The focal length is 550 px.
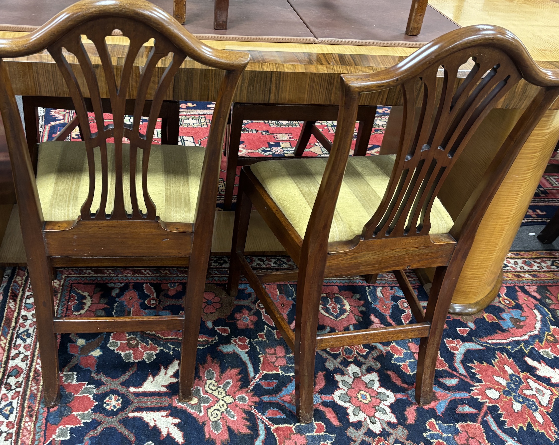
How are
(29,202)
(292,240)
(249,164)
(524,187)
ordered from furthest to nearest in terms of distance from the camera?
(249,164) → (524,187) → (292,240) → (29,202)

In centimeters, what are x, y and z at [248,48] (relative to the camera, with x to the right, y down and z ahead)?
(-7, -41, 130)

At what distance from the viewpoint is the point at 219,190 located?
2302mm

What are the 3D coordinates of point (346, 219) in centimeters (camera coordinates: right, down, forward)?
(16, -1, 129)

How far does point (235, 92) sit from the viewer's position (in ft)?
4.05

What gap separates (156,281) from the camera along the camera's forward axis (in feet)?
6.03

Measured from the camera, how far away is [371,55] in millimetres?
1355

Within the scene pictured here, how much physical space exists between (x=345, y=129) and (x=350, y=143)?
5 centimetres

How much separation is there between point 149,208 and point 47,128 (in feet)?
5.84

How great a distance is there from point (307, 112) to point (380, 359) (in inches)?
33.3

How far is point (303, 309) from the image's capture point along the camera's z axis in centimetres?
132

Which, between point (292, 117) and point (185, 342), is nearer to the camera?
point (185, 342)

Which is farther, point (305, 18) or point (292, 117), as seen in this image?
point (292, 117)

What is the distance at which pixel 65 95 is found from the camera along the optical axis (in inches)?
45.6

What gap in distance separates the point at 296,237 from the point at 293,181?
6.7 inches

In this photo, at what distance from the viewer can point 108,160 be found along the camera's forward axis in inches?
53.1

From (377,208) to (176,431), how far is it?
29.4 inches

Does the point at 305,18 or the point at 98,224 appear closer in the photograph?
the point at 98,224

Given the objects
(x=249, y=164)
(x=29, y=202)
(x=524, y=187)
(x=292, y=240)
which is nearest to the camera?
(x=29, y=202)

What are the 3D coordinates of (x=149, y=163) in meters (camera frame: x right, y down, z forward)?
(-0.32, -0.15, 1.37)

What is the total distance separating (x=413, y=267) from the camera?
53.8 inches

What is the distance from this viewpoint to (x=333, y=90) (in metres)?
1.28

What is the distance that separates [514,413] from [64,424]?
1205 millimetres
